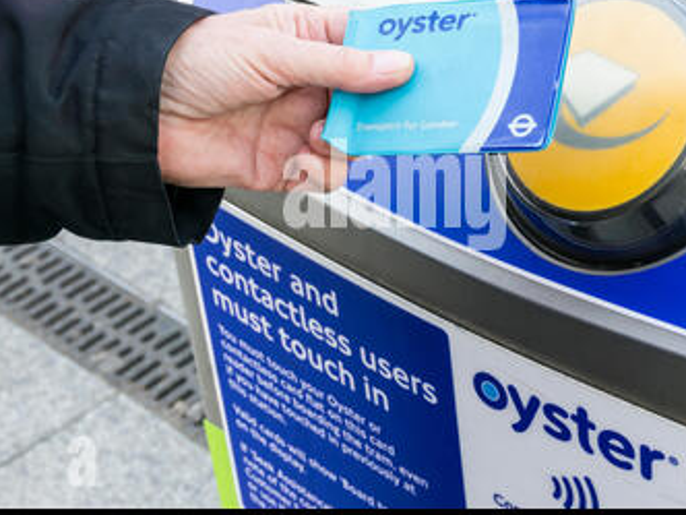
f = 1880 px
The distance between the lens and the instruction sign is 91 cm.
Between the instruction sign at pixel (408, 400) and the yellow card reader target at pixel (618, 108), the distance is 20 cm.
